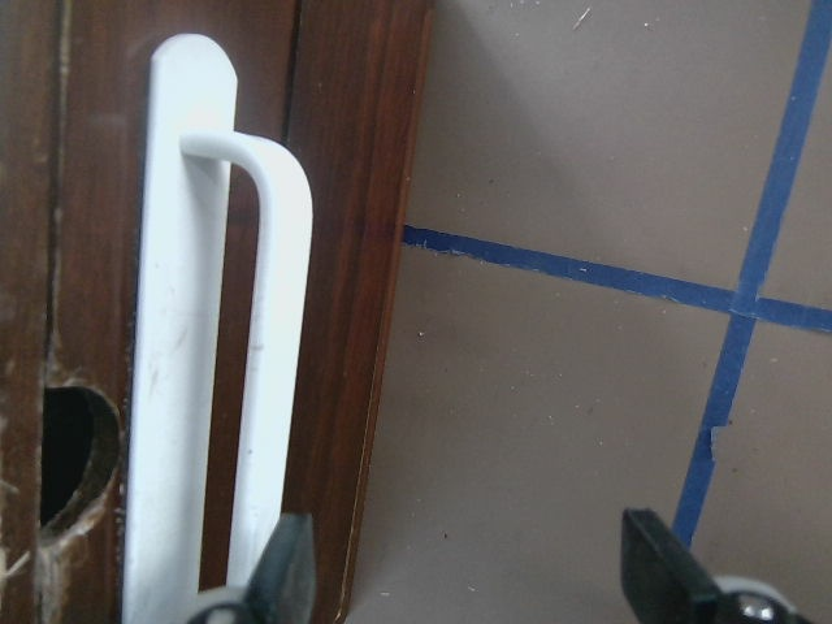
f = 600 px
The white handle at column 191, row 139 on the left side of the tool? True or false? true
